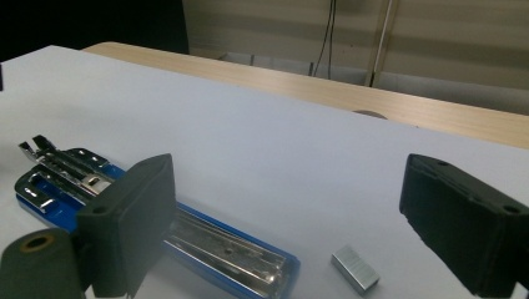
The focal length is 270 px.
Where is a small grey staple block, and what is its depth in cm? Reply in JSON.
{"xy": [357, 270], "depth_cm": 14.6}
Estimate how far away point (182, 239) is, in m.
0.135
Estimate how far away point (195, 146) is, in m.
0.245
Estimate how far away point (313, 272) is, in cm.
15.4
